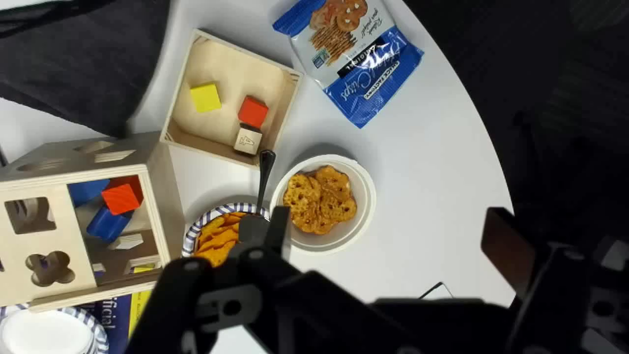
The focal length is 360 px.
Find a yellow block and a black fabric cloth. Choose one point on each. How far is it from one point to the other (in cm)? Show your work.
Yellow block: at (204, 92), depth ≈ 43.3 cm
Black fabric cloth: at (79, 62), depth ≈ 39.9 cm
Difference in the image plane ≈ 12.9 cm
Depth difference = 43.3 - 39.9 = 3.4 cm
Straight-line distance = √(difference in the image plane² + depth difference²) = √(12.9² + 3.4²) = 13.3 cm
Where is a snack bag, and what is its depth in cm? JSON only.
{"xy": [359, 57], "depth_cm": 48.2}
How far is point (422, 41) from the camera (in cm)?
51.1
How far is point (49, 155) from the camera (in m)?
0.39
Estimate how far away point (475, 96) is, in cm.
135.9
